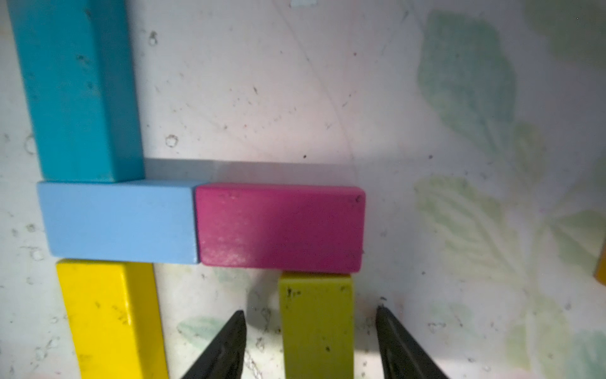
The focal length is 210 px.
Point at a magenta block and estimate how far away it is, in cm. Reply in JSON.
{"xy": [293, 228], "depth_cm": 7.5}
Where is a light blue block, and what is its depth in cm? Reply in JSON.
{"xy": [131, 221], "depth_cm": 7.7}
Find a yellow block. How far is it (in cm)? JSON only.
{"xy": [110, 299], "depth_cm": 8.5}
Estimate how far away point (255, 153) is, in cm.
8.5
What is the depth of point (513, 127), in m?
0.078
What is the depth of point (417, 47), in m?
0.076
